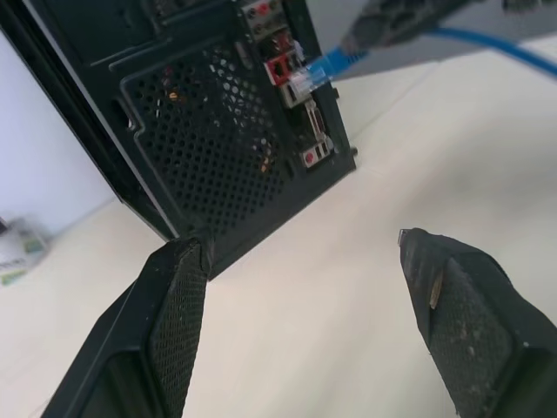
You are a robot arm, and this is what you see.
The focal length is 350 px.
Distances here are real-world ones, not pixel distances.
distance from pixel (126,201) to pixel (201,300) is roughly 459 millimetres
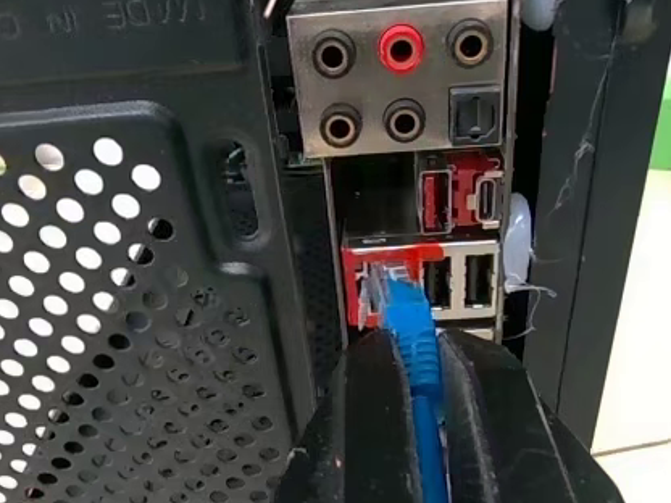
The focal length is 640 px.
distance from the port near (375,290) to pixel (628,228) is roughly 53 millimetres
